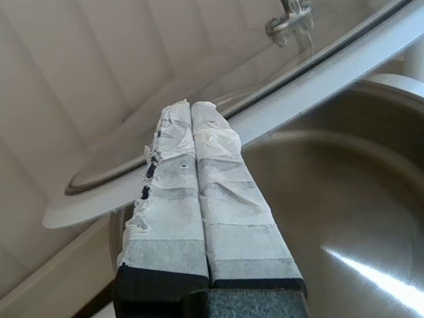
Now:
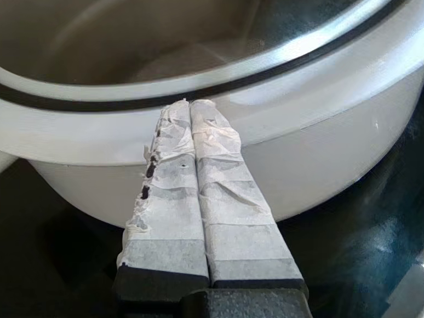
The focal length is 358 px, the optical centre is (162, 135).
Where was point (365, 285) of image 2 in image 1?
out of view
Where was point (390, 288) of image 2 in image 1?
out of view
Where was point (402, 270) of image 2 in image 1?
out of view
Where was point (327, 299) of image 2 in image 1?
out of view
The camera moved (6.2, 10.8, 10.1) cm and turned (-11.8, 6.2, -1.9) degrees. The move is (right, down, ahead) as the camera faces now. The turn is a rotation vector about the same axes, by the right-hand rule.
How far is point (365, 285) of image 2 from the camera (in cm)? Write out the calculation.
In image 1: out of view, so can't triangulate
Depth by eye ≈ 19.8 cm
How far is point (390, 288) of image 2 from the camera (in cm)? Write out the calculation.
In image 1: out of view, so can't triangulate
Depth by eye ≈ 19.4 cm
